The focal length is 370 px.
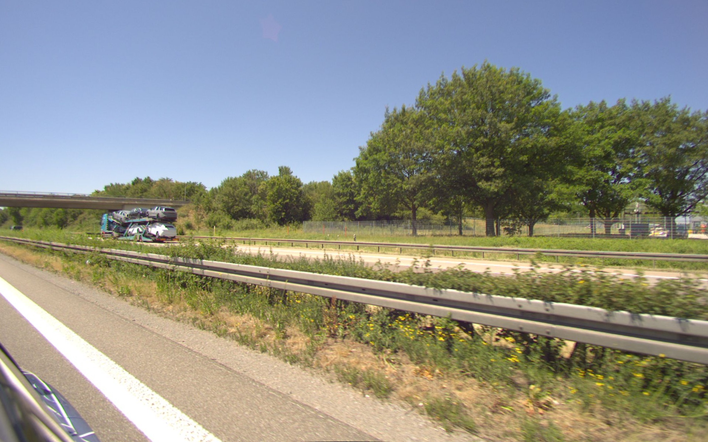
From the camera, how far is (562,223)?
3116 centimetres

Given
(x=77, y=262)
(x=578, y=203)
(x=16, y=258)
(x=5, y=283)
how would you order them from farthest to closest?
1. (x=578, y=203)
2. (x=16, y=258)
3. (x=77, y=262)
4. (x=5, y=283)

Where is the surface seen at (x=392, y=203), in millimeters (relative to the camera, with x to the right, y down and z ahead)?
(5876, -2059, 48775)

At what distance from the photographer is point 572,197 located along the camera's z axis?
31.1 meters

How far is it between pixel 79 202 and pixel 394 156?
61541mm

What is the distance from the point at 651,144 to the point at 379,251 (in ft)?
115

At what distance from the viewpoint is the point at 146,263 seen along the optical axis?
30.1 feet

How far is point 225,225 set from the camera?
7075 centimetres

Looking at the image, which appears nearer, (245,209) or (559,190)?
(559,190)

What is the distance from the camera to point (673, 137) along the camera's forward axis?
35887 millimetres

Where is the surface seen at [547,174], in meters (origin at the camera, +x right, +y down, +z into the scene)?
(19.36, -4.30, 35.91)

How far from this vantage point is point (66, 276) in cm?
1099

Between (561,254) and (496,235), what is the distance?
52.3 feet

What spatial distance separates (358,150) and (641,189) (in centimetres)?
3062

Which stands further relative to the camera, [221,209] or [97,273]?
[221,209]

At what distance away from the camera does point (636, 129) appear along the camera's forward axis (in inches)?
1544

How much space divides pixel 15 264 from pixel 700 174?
206ft

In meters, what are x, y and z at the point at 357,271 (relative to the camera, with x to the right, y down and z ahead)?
(0.35, 1.86, 13.50)

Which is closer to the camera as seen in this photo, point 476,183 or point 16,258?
point 16,258

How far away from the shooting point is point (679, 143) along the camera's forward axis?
3763 centimetres

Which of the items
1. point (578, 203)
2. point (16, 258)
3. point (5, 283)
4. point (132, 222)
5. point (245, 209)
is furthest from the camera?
point (245, 209)

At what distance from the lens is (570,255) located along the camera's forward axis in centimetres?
1888

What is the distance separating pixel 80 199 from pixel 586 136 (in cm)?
8211
